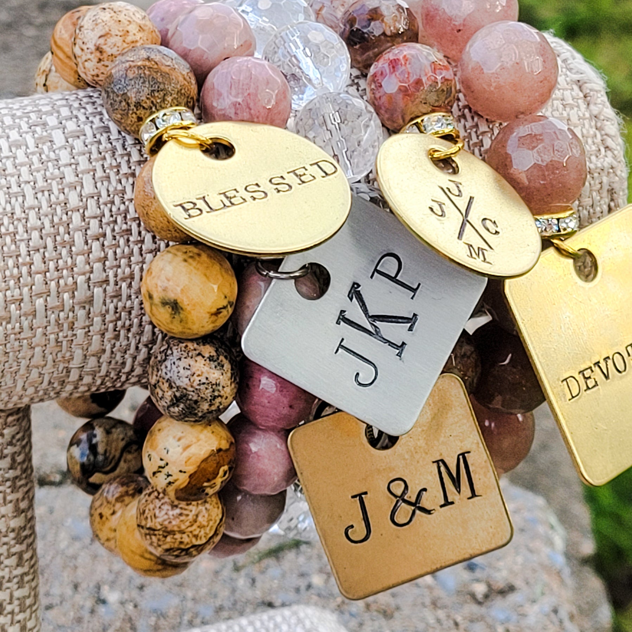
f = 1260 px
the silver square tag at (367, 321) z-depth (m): 0.157
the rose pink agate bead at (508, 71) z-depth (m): 0.165
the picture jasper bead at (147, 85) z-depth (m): 0.157
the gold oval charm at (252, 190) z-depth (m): 0.150
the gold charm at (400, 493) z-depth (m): 0.165
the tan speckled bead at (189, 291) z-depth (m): 0.153
